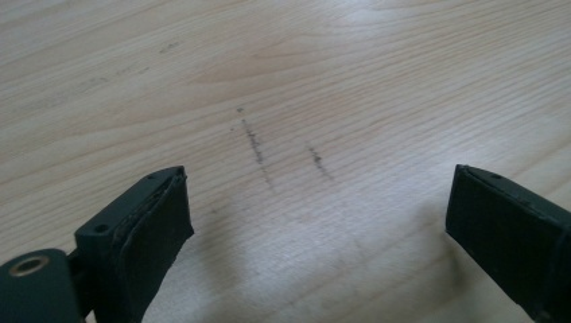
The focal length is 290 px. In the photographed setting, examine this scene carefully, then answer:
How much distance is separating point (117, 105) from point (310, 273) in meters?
0.12

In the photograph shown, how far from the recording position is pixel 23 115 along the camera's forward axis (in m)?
0.14

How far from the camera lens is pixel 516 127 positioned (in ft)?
0.38

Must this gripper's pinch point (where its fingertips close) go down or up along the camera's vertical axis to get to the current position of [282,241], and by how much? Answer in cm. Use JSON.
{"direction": "down", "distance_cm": 2.1}

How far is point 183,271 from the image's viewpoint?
0.10 metres

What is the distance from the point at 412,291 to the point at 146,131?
123 mm

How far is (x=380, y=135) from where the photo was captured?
0.391 ft

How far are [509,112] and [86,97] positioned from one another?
0.625 ft

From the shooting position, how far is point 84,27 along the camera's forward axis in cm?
16.5

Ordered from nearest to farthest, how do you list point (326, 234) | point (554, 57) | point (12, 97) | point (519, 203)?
point (519, 203) < point (326, 234) < point (554, 57) < point (12, 97)

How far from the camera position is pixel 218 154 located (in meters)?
0.12

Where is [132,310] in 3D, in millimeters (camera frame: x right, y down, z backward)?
(-34, 33, -64)

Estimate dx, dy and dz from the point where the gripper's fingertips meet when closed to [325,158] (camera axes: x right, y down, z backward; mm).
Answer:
(6, -9, -4)

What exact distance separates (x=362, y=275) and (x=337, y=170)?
3.9 centimetres

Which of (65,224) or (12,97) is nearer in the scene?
(65,224)

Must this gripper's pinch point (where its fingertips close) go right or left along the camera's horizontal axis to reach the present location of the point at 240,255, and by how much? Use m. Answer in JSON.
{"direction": "left", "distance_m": 0.026}

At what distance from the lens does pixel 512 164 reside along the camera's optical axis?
109 millimetres

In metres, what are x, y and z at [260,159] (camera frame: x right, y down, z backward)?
(-0.010, -0.001, -0.120)

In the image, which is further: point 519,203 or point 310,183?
point 310,183

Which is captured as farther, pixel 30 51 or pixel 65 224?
pixel 30 51

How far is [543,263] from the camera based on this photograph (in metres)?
0.06

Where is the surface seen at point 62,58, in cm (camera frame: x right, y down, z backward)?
(-12.0, -5.5, -15.5)

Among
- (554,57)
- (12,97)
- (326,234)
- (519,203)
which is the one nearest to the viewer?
(519,203)

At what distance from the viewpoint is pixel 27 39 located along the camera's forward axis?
0.17 metres

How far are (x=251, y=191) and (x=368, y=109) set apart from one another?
0.06 metres

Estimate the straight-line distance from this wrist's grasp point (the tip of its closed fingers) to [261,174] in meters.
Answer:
0.02

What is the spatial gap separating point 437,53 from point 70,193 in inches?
6.77
